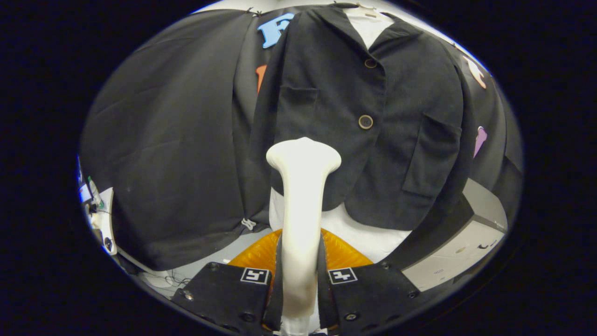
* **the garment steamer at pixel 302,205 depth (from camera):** 12.4cm
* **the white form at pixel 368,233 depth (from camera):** 25.5cm
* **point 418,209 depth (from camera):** 20.4cm
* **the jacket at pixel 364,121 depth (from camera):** 20.9cm
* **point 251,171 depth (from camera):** 100.9cm
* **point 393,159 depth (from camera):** 20.9cm
